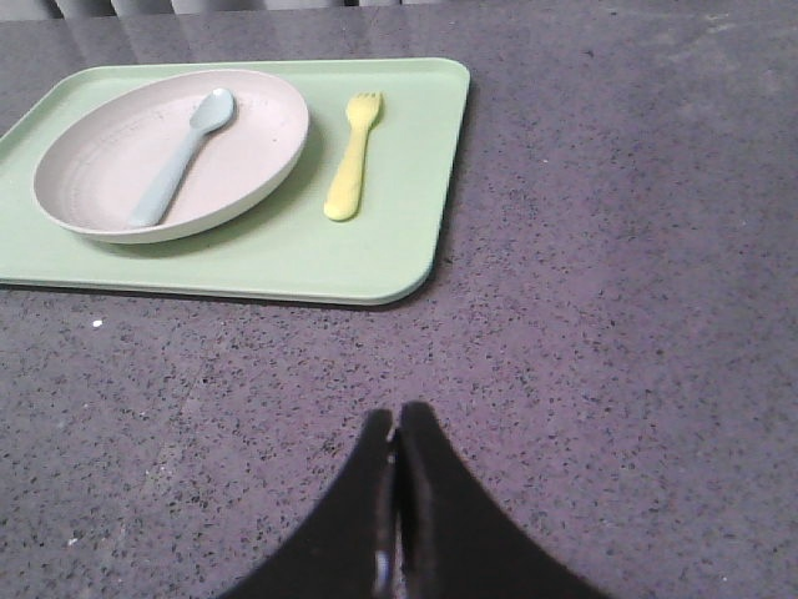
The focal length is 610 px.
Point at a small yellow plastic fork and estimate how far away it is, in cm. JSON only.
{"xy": [342, 202], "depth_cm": 40.5}
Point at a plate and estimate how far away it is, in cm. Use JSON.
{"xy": [95, 174], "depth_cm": 46.5}
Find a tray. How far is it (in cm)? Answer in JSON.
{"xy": [278, 252], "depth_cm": 38.5}
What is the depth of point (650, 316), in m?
0.318
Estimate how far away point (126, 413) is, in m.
0.320
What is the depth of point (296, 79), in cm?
53.7
